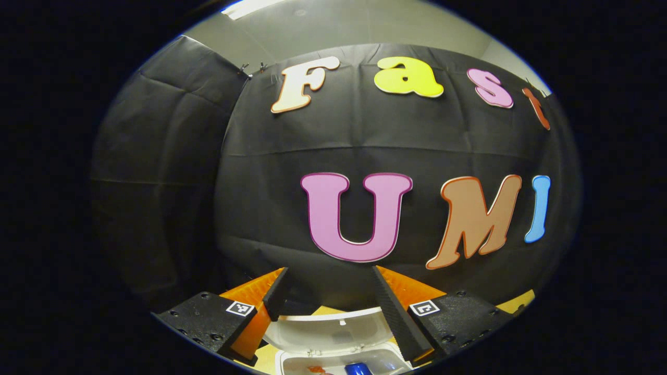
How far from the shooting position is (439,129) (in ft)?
1.156

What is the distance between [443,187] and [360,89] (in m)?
0.405

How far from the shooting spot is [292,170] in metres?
0.496

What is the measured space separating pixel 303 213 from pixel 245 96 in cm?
67.0

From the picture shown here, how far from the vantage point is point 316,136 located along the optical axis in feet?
1.550

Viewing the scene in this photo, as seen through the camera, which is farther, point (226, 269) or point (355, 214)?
point (226, 269)

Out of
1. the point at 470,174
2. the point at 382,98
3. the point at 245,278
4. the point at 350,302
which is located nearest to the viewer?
the point at 470,174

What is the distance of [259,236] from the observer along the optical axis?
0.518m

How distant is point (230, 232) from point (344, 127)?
590mm

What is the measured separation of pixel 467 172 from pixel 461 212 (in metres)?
0.120

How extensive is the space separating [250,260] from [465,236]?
28.58 inches

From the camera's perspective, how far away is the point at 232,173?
0.539 m

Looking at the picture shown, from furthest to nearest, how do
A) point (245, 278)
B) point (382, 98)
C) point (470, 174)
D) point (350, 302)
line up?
point (245, 278) → point (350, 302) → point (382, 98) → point (470, 174)

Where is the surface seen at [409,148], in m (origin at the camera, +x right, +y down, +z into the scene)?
(0.199, -0.121, 0.384)

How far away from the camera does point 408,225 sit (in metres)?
0.391

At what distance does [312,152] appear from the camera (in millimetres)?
476

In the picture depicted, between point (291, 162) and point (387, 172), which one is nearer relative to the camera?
point (387, 172)

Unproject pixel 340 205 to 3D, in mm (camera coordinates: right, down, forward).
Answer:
(20, 53, 453)

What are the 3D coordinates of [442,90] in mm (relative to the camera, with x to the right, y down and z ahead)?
(339, -346, 336)

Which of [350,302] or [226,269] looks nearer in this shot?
[350,302]

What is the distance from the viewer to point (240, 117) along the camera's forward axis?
562 millimetres

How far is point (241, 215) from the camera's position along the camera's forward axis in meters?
0.530

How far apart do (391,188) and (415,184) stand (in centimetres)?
6.5
